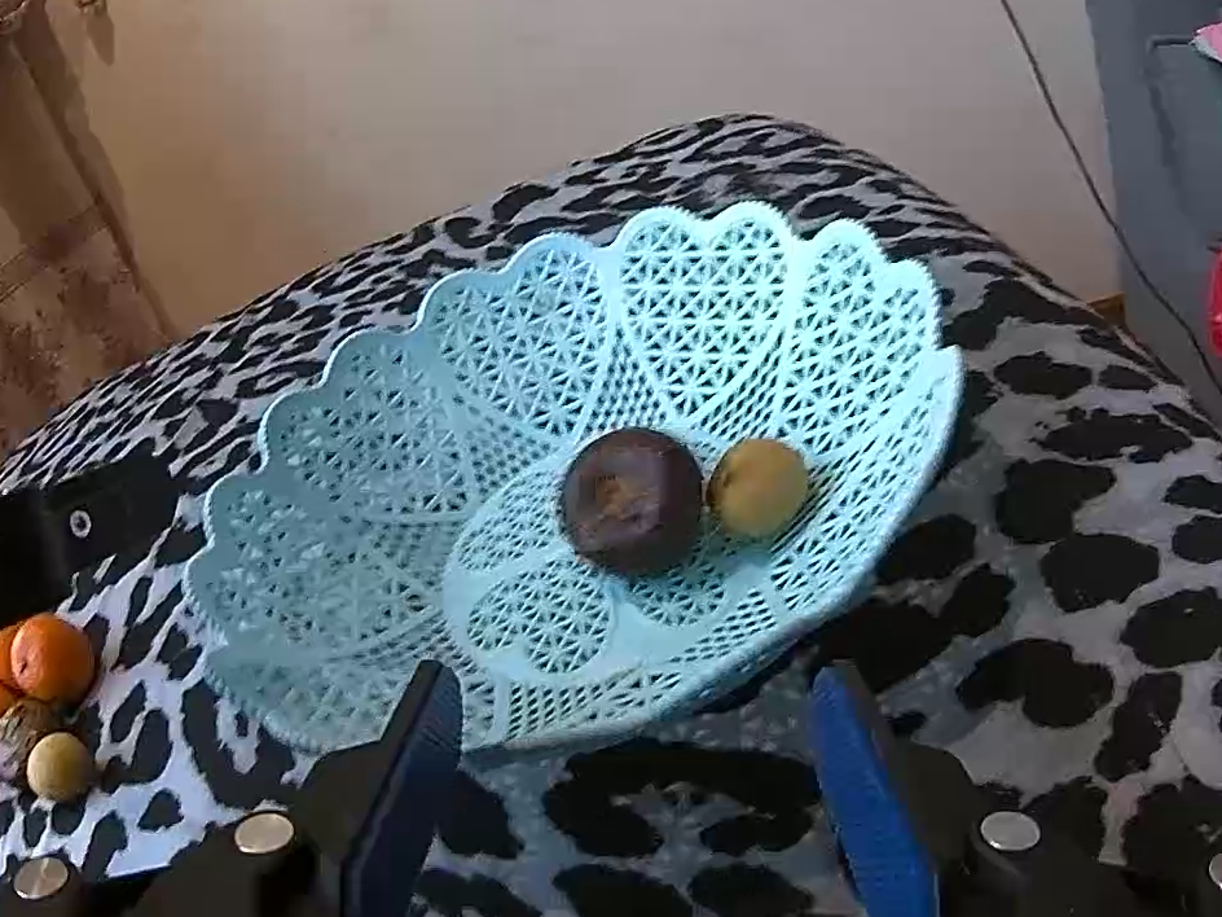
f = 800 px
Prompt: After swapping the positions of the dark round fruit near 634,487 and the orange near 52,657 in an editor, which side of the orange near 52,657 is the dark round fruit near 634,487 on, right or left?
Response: Left

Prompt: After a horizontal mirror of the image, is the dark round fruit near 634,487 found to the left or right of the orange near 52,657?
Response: Left

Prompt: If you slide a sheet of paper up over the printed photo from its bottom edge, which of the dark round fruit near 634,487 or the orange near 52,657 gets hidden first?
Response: The orange

